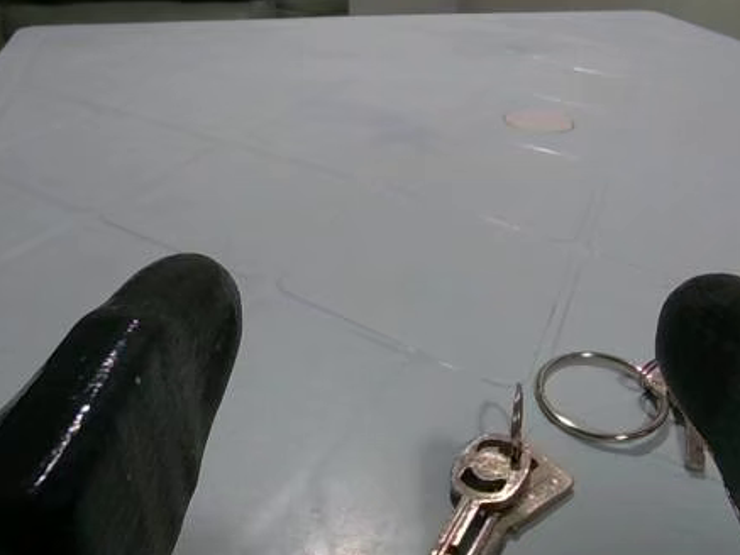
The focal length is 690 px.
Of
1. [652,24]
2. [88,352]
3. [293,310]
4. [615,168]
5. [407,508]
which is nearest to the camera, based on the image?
[88,352]

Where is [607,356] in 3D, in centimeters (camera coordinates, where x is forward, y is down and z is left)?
(24.4, 2.8, -8.5)

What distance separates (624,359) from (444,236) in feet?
0.36

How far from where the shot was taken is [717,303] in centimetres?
8.9

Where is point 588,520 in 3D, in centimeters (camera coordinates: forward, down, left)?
(18.6, 6.5, -5.9)

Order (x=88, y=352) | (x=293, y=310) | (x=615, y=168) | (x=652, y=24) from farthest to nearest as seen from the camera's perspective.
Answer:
1. (x=652, y=24)
2. (x=615, y=168)
3. (x=293, y=310)
4. (x=88, y=352)

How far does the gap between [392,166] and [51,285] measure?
0.636ft

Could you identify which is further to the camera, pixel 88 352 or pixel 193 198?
pixel 193 198

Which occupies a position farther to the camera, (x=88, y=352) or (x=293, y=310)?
(x=293, y=310)

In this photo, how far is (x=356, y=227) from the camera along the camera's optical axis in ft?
1.08

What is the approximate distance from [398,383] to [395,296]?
0.176ft

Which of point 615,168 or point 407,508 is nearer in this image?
point 407,508

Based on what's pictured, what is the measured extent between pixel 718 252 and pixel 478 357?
0.15 metres

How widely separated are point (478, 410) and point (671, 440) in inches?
2.36

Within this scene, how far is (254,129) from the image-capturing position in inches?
17.54

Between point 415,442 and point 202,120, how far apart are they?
0.32m

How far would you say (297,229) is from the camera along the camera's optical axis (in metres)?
0.33

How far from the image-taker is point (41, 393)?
0.07 metres

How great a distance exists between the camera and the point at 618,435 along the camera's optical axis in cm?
21.1

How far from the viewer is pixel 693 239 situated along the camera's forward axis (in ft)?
1.07

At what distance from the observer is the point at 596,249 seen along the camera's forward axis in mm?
316

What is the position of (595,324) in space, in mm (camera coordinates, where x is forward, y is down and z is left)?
(263, 18, -87)

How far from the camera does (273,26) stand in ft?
2.47
